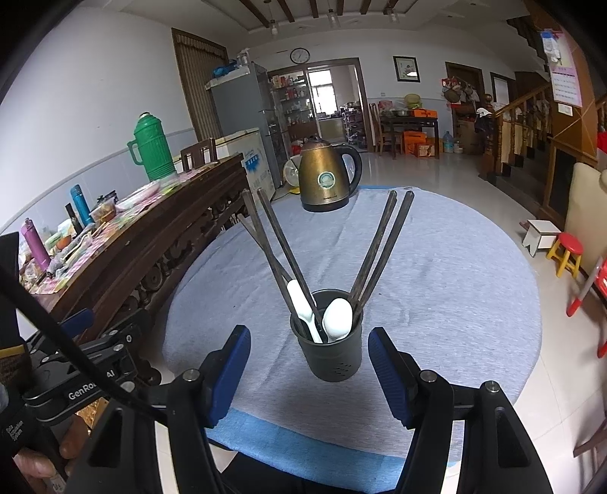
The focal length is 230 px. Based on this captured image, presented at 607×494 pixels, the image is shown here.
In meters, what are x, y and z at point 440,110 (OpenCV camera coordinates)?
(2.663, -3.148, 3.296)

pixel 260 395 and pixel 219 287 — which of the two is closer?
pixel 260 395

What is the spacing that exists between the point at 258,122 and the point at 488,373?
312.4 cm

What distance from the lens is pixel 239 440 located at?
0.222 m

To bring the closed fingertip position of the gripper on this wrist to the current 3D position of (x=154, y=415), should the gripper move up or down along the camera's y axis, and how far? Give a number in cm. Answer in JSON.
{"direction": "down", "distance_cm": 2.2}

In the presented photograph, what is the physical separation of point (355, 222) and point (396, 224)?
43.9cm

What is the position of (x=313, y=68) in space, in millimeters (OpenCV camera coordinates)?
(116, -3937, 3365)

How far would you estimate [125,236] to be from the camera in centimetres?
37.8

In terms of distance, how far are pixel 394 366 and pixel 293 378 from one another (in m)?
0.245

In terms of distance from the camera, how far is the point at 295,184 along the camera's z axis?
102.79 inches

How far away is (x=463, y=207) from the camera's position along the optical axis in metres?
0.585

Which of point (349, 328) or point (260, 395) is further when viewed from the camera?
point (260, 395)

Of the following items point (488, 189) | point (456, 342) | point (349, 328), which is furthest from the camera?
point (488, 189)

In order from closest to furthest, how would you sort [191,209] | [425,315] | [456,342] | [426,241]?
[456,342], [425,315], [426,241], [191,209]

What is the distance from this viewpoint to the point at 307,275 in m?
0.471

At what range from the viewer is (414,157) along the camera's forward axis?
3438 mm

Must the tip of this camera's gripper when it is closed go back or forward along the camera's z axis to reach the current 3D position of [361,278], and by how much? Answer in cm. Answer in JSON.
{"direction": "forward", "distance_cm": 11.9}

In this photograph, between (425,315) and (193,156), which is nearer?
(425,315)

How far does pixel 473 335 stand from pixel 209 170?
851 millimetres

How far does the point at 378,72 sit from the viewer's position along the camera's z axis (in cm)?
311.2

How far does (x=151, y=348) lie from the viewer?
1.388ft

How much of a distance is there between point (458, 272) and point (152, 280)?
67.4 centimetres

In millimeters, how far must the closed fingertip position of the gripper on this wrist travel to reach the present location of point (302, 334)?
126

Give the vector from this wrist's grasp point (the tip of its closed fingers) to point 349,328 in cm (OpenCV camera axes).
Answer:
(3.8, 2.1, 8.3)

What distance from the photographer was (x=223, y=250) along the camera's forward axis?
632 mm

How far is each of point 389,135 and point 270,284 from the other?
4269 millimetres

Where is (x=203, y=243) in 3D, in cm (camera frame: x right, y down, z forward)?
(-33.2, -7.5, 68.6)
